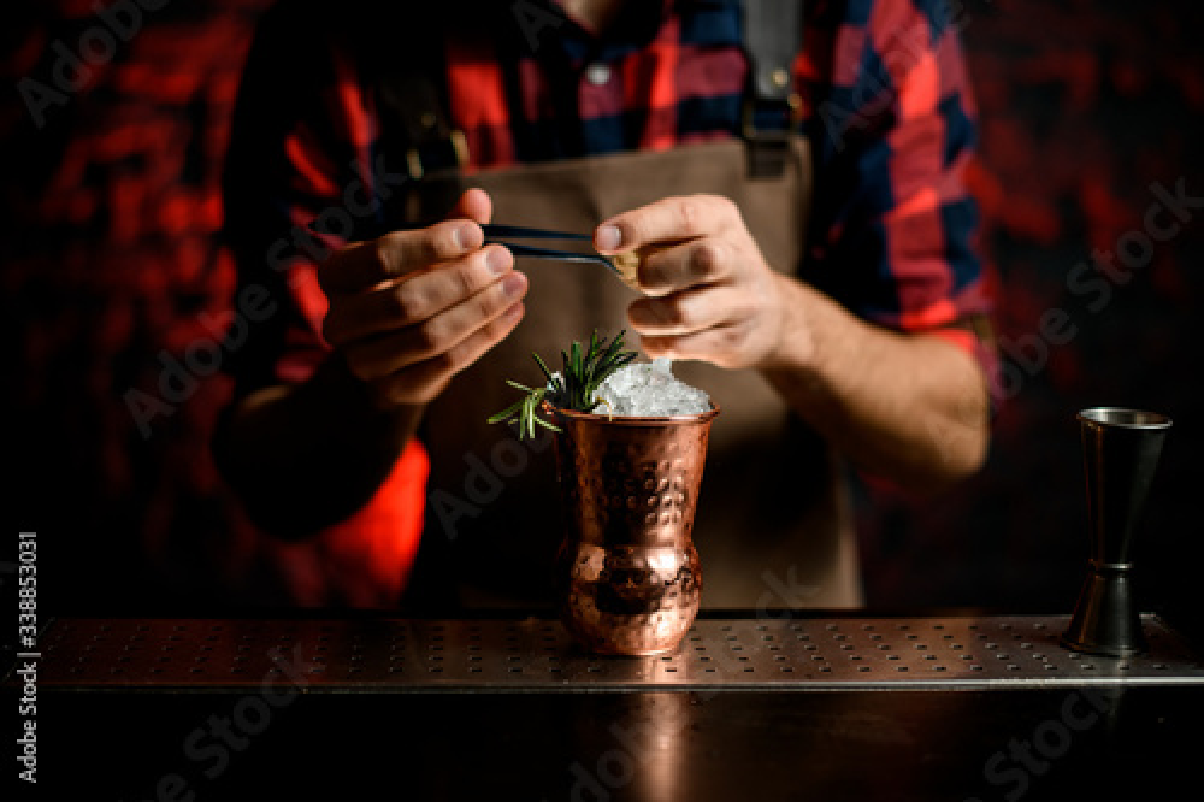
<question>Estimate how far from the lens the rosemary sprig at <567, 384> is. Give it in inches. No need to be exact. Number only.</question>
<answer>32</answer>
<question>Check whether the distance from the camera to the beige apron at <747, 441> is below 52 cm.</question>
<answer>Nope</answer>
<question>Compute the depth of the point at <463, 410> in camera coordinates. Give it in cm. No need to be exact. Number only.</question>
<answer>105</answer>
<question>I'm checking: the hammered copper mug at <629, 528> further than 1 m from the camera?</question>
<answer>Nope</answer>
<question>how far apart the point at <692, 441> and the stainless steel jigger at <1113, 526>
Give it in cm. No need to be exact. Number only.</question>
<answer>22</answer>
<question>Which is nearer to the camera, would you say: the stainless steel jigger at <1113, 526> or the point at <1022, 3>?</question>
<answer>stainless steel jigger at <1113, 526></answer>
